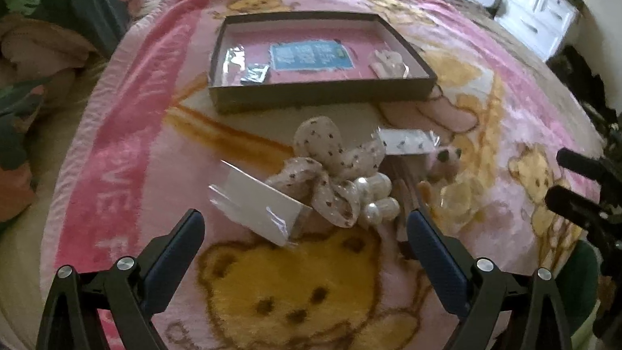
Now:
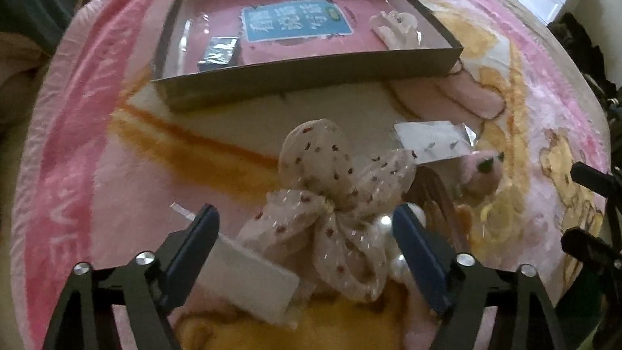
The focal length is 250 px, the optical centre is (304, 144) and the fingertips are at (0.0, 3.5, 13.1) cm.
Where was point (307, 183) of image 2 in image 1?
[311, 155]
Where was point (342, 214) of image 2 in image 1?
[333, 177]
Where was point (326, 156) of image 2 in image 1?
[325, 140]
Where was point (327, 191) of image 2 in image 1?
[324, 162]
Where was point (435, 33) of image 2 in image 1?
[419, 68]
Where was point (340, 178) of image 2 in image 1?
[333, 155]
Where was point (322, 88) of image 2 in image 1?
[327, 104]
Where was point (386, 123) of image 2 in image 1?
[371, 130]
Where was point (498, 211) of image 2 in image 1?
[456, 191]
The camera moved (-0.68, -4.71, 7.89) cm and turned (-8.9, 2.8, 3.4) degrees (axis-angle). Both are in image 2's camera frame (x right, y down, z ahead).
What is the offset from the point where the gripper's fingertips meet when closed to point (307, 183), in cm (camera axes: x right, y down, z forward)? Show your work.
Match in image 1: (311, 155)
Lens distortion: small
Corrected for the turn = (311, 155) rotated by (8.9, -2.8, -3.4) degrees = (298, 116)
Disparity in y = 116 − 183 = -67 px
Pixels from centre = 116 − 144 = -28 px
Depth = (focal length × move down − pixels from centre × move ahead) / disparity = (250 × (-4.71) − (-28) × 7.89) / (-67) = (-1177.5 − (-220.92)) / (-67) = -956.58 / (-67) = 14.3 cm
Right of the camera = (x − centre x) × depth / focal length = (307 − 304) × 14.3 / 250 = 0.2 cm
Down from the camera = (y − centre y) × depth / focal length = (183 − 144) × 14.3 / 250 = 2.2 cm
Offset = (right, down, depth) − fingertips = (0.2, 2.2, 14.3) − (0.0, 3.5, 13.1) = (0.2, -1.3, 1.2) cm
Between the fingers? no
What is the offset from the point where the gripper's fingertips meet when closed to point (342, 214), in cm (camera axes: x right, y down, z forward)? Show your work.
Match in image 1: (333, 177)
Lens distortion: small
Corrected for the turn = (333, 177) rotated by (8.9, -2.8, -3.4) degrees = (321, 137)
Disparity in y = 137 − 214 = -77 px
Pixels from centre = 137 − 144 = -7 px
Depth = (focal length × move down − pixels from centre × move ahead) / disparity = (250 × (-4.71) − (-7) × 7.89) / (-77) = (-1177.5 − (-55.23)) / (-77) = -1122.27 / (-77) = 14.6 cm
Right of the camera ≈ 2.3 cm
Down from the camera ≈ 4.2 cm
Offset = (right, down, depth) − fingertips = (2.3, 4.2, 14.6) − (0.0, 3.5, 13.1) = (2.3, 0.7, 1.5) cm
Between the fingers? maybe
